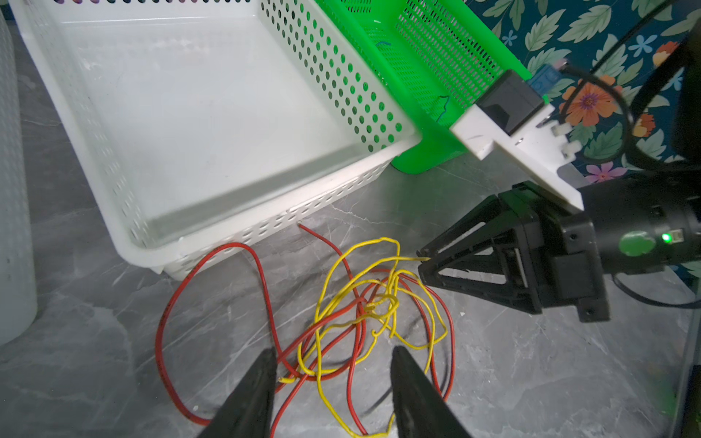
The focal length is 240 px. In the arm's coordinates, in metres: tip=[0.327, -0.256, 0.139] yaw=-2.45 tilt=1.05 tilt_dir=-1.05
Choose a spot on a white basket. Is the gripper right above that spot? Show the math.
White basket: at (222, 133)
Spot straight below the gripper: (295, 370)
Gap right in the picture ≈ -0.101 m
Gap up in the picture ≈ 0.211 m
Picture right, in the arm's axes = (cos(yaw), sin(yaw)) = (cos(-2.45), sin(-2.45)) = (-0.770, -0.638)
Picture up, in the arm's axes = (-sin(yaw), cos(yaw)) = (0.638, -0.770)
Move = gap right * picture right + gap up * picture up = -0.101 * (-0.770, -0.638) + 0.211 * (0.638, -0.770) = (0.212, -0.098) m
Goal = tip + move = (0.327, -0.256) + (0.212, -0.098) = (0.539, -0.354) m
Length of the move = sqrt(0.212^2 + (-0.098)^2) = 0.234 m
Lined up (within 0.02 m)? 0.234 >= 0.02, so no
